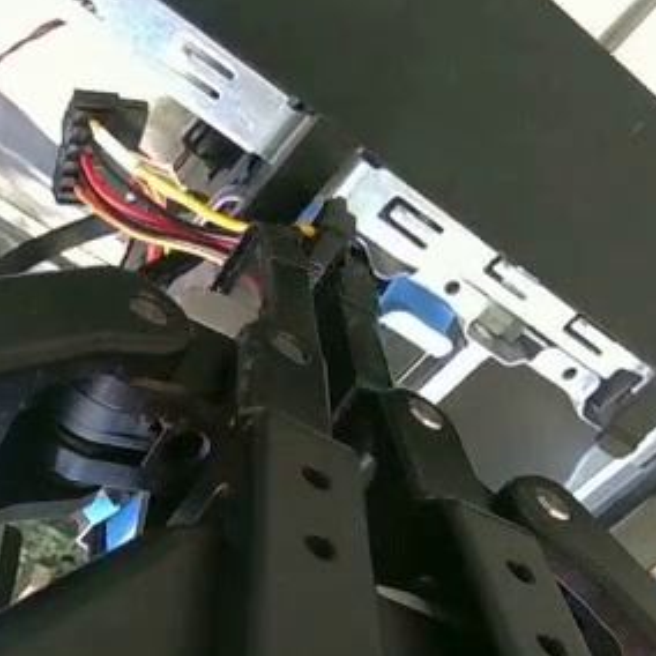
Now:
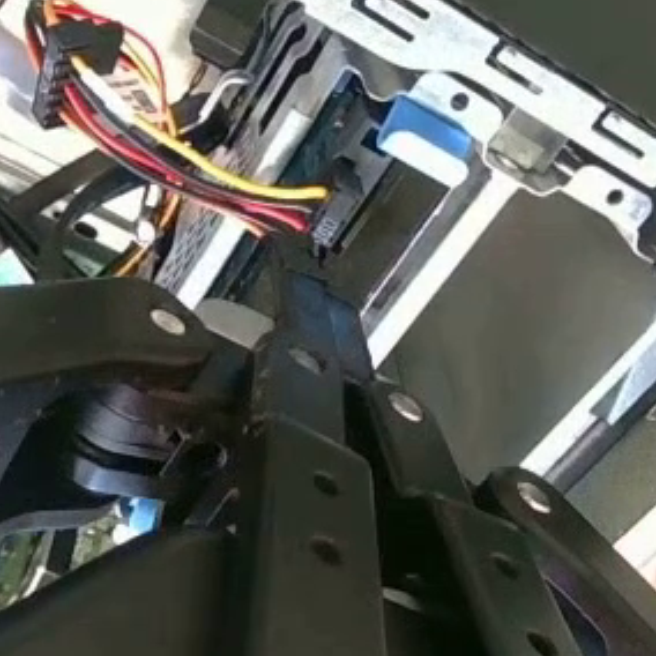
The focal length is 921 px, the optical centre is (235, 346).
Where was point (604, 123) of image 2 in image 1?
[572, 326]
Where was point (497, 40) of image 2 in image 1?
[496, 255]
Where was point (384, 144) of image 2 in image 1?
[384, 317]
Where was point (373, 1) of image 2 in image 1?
[397, 214]
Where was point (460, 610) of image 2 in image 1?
on the gripper
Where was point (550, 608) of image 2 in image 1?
on the gripper
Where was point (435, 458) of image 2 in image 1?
on the gripper
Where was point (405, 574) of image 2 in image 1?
on the gripper
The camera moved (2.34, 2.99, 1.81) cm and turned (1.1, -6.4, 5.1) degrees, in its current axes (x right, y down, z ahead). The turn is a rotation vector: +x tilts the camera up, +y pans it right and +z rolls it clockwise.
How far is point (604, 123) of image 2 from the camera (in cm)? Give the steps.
Same point in image 1: (572, 326)
Lens distortion: small
With the camera's turn undone = (572, 326) rotated by (-1.1, 6.4, -5.1) degrees = (691, 307)
Disparity in y = 307 − 123 = 184 px
Pixels from centre = 307 − 346 = -39 px
Depth = (focal length × move down − pixels from centre × move ahead) / disparity = (921 × 2.99 − (-39) × 1.81) / 184 = (2753.79 − (-70.59)) / 184 = 2824.38 / 184 = 15.3 cm
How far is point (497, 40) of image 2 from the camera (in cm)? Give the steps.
Same point in image 1: (496, 255)
Lens distortion: small
With the camera's turn undone = (496, 255) rotated by (-1.1, 6.4, -5.1) degrees = (602, 241)
Disparity in y = 241 − 40 = 201 px
Pixels from centre = 241 − 346 = -105 px
Depth = (focal length × move down − pixels from centre × move ahead) / disparity = (921 × 2.99 − (-105) × 1.81) / 201 = (2753.79 − (-190.05)) / 201 = 2943.84 / 201 = 14.6 cm
